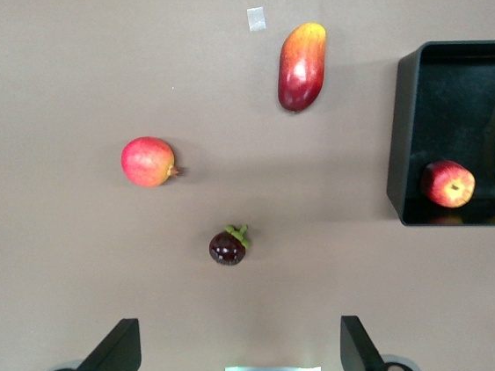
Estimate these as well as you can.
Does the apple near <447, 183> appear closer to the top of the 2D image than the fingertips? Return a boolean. true
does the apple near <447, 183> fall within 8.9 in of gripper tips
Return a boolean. false
